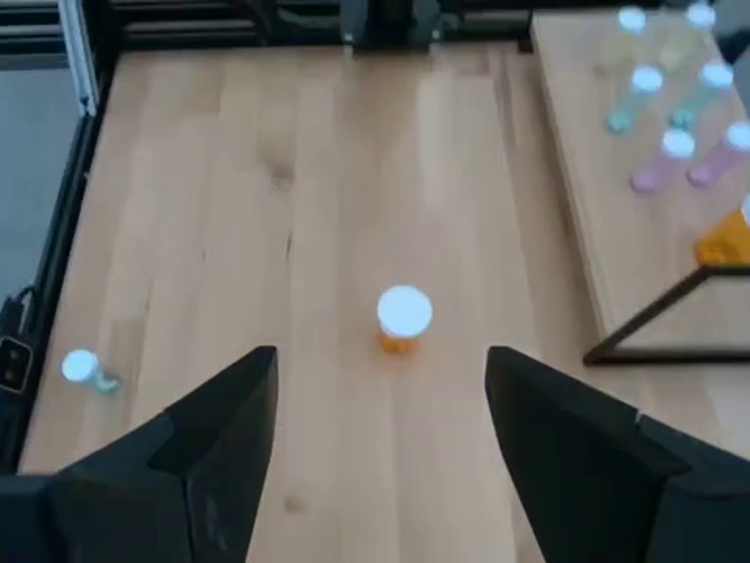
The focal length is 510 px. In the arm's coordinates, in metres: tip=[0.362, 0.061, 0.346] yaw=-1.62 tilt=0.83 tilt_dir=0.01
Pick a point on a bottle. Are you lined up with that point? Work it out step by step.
Bottle: at (403, 318)
Where the gripper would land if lowered vertically: (368, 488)
Offset right in the picture ~ 0.032 m
Offset up in the picture ~ 0.126 m
Picture right, in the arm's axes = (cos(yaw), sin(yaw)) = (cos(-1.62), sin(-1.62)) = (-0.049, -0.999)
Picture up, in the arm's axes = (-sin(yaw), cos(yaw)) = (0.999, -0.049)
Move = offset right * picture right + offset up * picture up = 0.032 * (-0.049, -0.999) + 0.126 * (0.999, -0.049) = (0.124, -0.038) m
Goal = tip + move = (0.362, 0.061) + (0.124, -0.038) = (0.486, 0.023) m
Length of the move = sqrt(0.124**2 + (-0.038)**2) = 0.130 m
Lined up (within 0.02 m)? 0.130 >= 0.02, so no
